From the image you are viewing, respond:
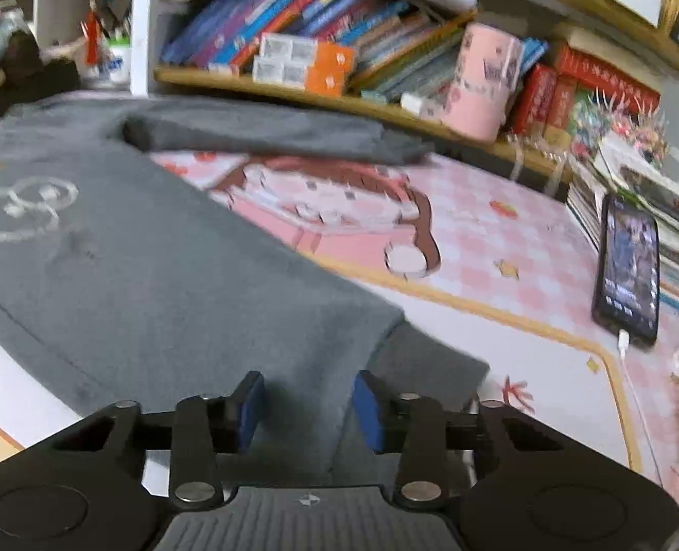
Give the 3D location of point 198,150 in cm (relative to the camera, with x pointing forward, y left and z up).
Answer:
(37.2, 14.6, 13.4)

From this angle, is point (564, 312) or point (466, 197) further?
point (466, 197)

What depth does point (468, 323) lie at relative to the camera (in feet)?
0.777

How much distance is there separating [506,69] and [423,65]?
141 millimetres

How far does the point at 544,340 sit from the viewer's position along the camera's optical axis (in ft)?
0.784

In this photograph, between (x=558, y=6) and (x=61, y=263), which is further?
(x=558, y=6)

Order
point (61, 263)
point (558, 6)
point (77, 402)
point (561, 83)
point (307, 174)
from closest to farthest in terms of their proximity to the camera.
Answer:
point (77, 402), point (61, 263), point (307, 174), point (558, 6), point (561, 83)

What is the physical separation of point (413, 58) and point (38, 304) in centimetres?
56.8

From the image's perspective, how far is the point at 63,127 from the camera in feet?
1.167

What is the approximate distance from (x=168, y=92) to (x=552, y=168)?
0.644 meters

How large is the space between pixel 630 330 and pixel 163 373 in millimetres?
336

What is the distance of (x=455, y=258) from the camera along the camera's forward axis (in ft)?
0.978

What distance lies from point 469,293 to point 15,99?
0.761 metres

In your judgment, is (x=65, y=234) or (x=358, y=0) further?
(x=358, y=0)

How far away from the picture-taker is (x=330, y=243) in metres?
0.278

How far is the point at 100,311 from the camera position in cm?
17.4

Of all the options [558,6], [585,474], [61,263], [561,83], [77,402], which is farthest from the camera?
[561,83]

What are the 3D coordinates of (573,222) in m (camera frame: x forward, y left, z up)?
(0.444, -0.316, 0.073)

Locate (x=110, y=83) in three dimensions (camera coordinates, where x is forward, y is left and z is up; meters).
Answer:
(0.612, 0.457, 0.401)

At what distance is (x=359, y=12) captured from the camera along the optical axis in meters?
0.489

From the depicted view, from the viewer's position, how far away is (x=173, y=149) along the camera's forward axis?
0.360m

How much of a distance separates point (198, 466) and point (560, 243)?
0.423 metres

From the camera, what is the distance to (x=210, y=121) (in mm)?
422
